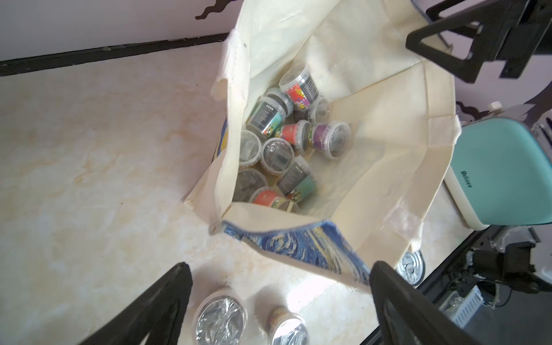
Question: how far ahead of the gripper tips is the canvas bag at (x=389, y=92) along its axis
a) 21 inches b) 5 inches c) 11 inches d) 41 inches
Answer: c

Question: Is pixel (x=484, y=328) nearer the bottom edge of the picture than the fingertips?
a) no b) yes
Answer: b

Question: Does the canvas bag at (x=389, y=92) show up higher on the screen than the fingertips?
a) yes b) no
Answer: a

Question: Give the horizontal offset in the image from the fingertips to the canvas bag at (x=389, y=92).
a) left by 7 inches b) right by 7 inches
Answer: b

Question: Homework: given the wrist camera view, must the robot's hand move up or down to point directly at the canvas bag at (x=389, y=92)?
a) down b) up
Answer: b

